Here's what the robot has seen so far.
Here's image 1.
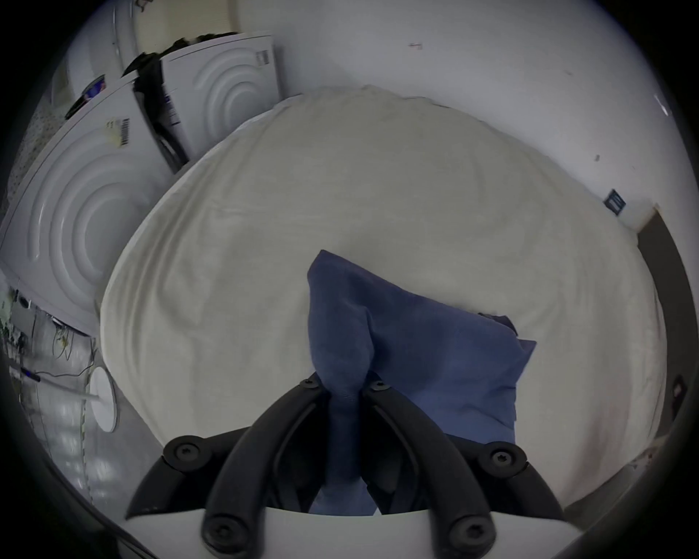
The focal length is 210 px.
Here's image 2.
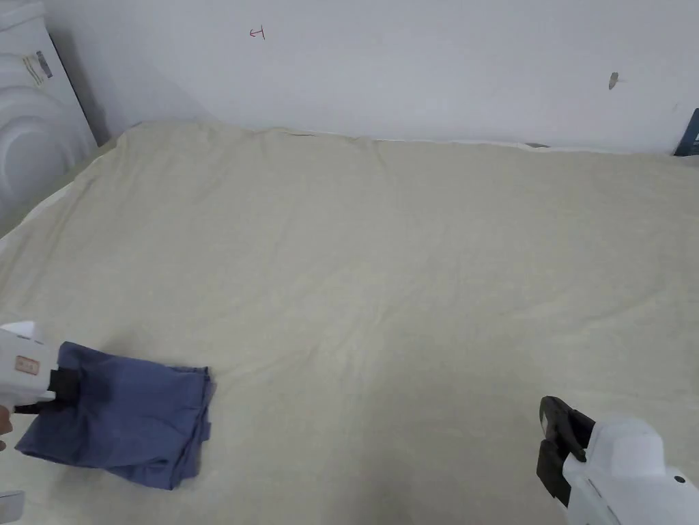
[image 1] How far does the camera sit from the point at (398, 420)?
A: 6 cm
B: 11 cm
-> A
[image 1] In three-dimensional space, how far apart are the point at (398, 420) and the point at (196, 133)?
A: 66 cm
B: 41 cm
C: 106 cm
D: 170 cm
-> C
